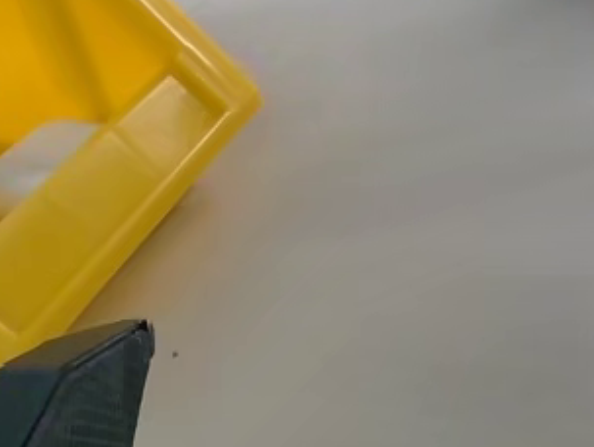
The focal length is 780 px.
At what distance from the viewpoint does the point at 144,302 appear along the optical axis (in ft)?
0.79

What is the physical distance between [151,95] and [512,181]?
112 millimetres

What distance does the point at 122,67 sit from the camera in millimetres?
259

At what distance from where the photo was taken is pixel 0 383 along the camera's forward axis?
0.07 meters

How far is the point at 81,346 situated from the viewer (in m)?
0.09

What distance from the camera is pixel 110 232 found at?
21.1 centimetres

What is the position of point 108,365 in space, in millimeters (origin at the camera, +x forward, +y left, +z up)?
(85, 21, -16)

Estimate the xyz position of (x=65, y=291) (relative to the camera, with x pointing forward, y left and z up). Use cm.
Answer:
(19.9, 5.9, -1.8)

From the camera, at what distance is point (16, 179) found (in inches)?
10.37

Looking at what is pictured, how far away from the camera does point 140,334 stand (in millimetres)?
97

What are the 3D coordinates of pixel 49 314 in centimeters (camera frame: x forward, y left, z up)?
(19.6, 6.1, -2.3)

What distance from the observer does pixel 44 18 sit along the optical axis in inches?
10.51

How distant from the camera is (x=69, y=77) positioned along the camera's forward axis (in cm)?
27.6
